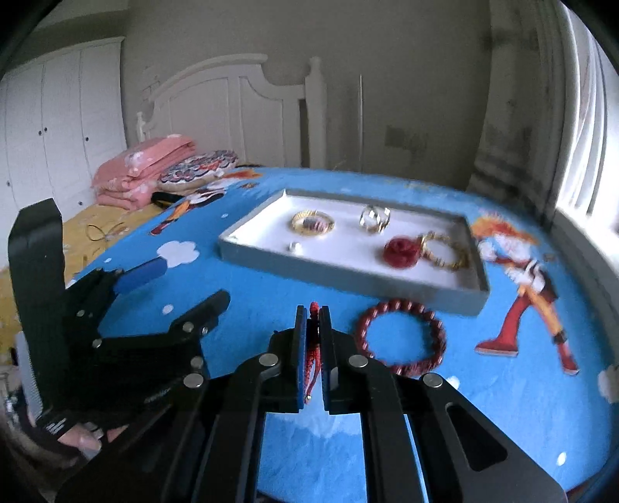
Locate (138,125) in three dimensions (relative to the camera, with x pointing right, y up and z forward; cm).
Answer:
(-139.6, 105.6, 133.6)

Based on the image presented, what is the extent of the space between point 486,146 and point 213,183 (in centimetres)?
80.9

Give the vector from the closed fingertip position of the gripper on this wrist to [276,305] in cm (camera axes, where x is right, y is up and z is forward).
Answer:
(-3.4, -1.0, 9.3)

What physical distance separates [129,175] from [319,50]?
3.530 ft

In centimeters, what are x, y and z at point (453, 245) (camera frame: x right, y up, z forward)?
(19.0, 1.3, 27.7)

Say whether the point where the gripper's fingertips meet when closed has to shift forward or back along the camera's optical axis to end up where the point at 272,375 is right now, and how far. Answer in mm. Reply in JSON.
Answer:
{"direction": "back", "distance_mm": 56}

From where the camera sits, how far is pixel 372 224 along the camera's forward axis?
12.70 inches

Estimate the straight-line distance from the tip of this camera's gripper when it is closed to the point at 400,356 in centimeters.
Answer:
9.0

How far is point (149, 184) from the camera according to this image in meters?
0.967

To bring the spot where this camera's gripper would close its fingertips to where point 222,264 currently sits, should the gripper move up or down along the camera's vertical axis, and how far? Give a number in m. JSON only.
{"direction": "up", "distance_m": 0.025}

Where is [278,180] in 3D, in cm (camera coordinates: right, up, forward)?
(-7.3, 17.1, 52.0)

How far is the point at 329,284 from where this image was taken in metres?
0.234

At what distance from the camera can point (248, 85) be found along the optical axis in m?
0.931

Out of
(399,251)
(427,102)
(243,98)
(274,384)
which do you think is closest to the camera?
(274,384)

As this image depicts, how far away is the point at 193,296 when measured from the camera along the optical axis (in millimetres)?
232

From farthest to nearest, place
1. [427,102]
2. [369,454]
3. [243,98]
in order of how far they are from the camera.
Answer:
[243,98] → [427,102] → [369,454]

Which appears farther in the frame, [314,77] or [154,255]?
[314,77]

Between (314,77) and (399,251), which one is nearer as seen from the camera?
(399,251)

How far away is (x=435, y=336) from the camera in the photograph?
6.69 inches

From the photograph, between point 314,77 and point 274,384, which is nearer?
point 274,384

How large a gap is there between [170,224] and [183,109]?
48.86 inches

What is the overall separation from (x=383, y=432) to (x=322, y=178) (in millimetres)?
526

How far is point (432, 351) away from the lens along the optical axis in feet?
0.546

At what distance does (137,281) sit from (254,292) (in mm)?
118

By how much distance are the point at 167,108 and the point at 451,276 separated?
1.767 m

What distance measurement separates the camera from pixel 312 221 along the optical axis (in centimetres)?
32.1

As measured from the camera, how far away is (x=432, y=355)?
0.162 metres
